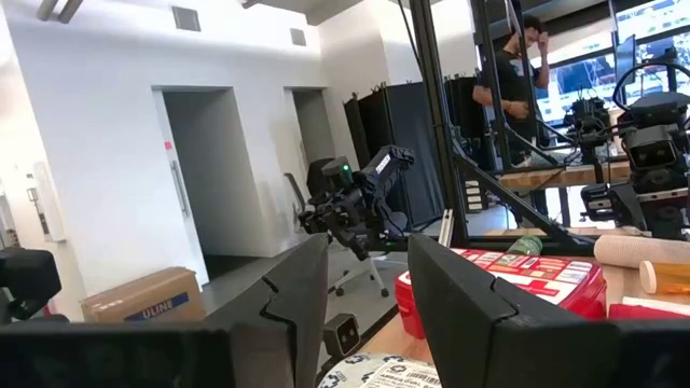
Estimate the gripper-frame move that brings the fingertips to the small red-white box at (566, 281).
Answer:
Right 259 mm; down 191 mm; forward 261 mm
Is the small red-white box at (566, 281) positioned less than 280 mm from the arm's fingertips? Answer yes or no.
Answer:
No
